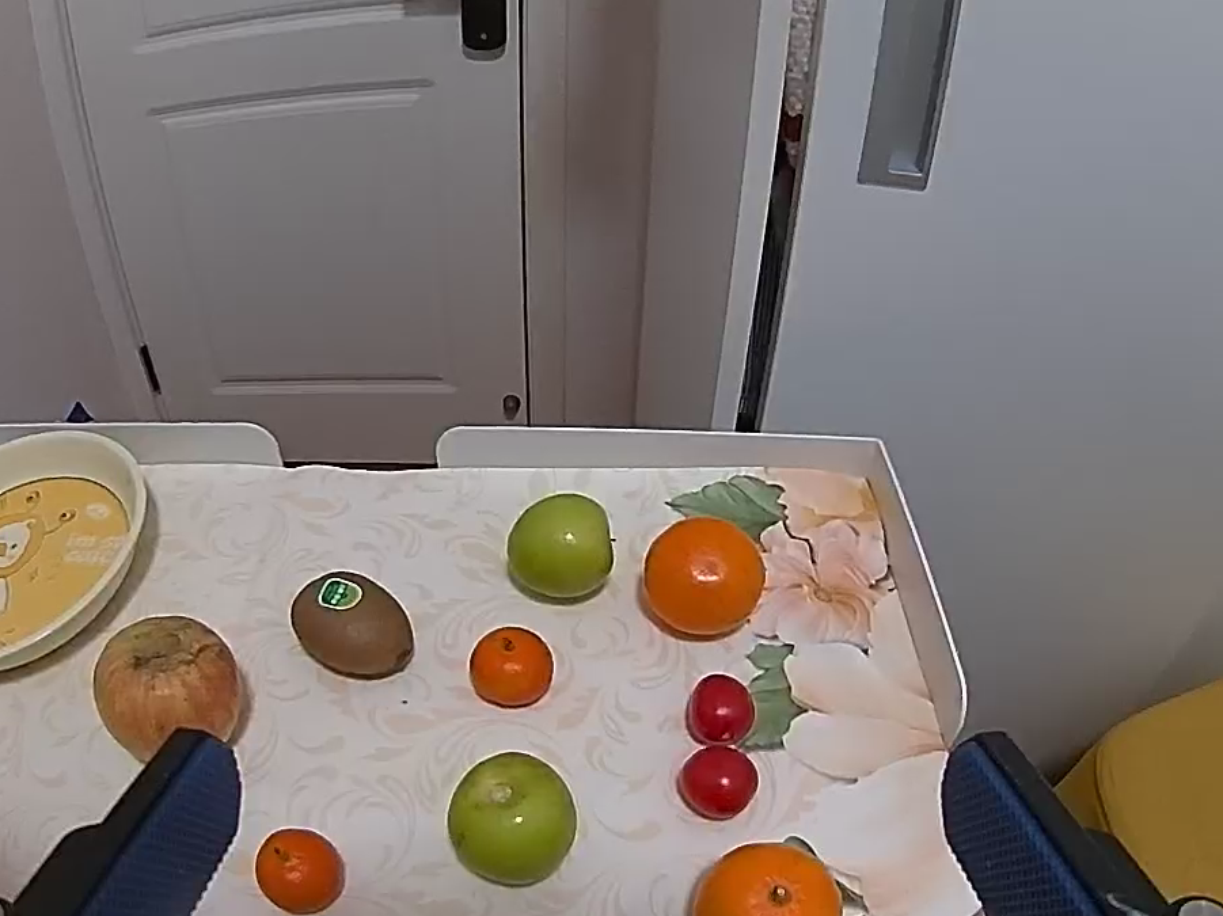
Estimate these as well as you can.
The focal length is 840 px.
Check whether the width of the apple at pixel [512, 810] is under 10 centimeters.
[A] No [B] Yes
B
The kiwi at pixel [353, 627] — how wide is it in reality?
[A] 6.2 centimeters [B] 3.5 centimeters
A
